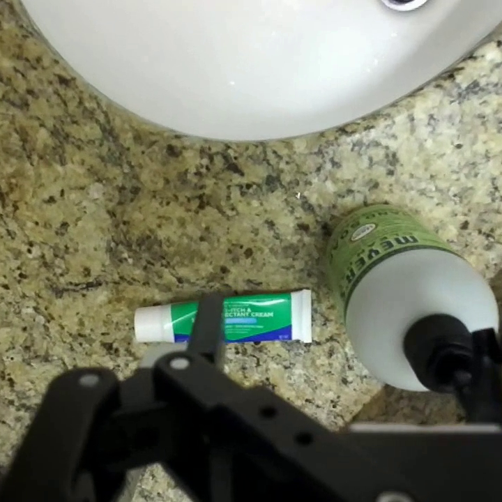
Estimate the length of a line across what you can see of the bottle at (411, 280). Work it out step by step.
Actual size ≈ 6.0 cm
Edge pixels: (347, 335), (451, 248)
Size in the image = √((451 - 347)² + (335 - 248)²) = 136 px
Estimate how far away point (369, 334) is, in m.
0.214
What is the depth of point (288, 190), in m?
0.323
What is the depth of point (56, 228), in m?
0.330
